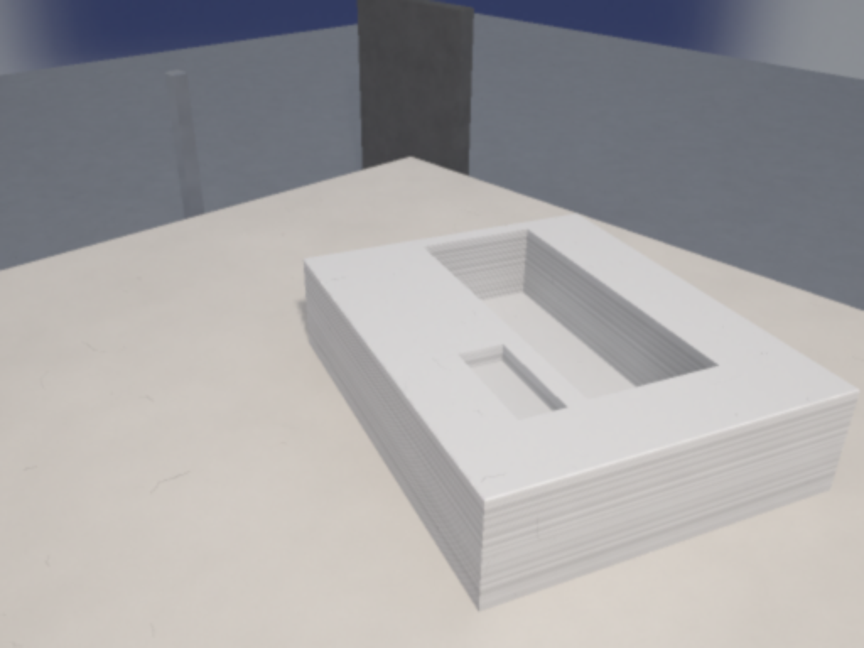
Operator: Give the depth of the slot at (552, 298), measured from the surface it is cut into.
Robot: Approximately 3.3 cm.
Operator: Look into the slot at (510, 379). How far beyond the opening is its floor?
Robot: Approximately 0.7 cm.
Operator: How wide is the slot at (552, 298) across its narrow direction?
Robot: Approximately 5.3 cm.
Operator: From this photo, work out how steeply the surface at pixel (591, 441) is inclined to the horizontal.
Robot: Approximately 0 degrees.
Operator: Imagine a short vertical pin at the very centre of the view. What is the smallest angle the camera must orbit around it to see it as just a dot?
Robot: Approximately 61 degrees.
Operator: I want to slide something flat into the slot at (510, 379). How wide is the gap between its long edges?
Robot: Approximately 1.8 cm.
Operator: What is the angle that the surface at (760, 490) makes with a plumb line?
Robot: Approximately 0 degrees.
